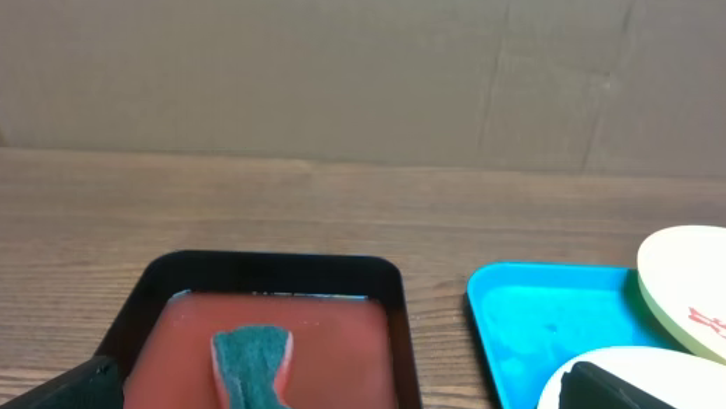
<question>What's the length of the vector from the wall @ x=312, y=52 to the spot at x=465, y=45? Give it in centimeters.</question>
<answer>18.7 cm.</answer>
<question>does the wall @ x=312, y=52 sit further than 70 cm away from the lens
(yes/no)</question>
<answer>No.</answer>
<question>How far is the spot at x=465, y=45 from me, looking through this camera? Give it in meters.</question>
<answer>0.566 m.</answer>
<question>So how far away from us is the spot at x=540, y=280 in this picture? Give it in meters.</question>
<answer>0.395 m.</answer>
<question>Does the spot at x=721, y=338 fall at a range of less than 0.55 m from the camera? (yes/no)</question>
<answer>Yes.</answer>
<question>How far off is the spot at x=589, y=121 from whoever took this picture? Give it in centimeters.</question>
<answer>61.0 cm.</answer>
